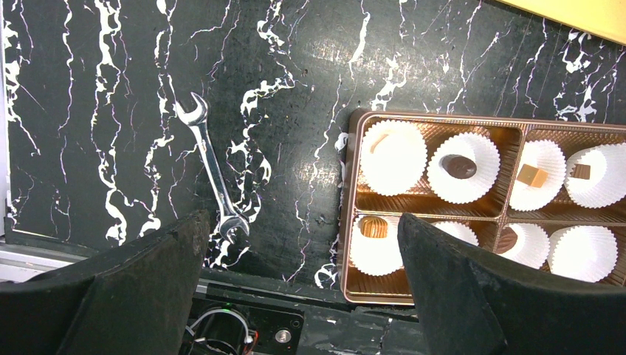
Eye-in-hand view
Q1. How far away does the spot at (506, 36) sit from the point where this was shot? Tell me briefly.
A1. Depth: 32.2 centimetres.

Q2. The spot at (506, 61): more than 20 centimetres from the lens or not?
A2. Yes

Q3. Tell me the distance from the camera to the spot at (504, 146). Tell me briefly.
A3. Depth: 32.0 centimetres.

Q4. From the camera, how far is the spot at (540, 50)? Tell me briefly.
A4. 32.6 centimetres from the camera.

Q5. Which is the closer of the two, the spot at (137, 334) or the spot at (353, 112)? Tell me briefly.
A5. The spot at (137, 334).

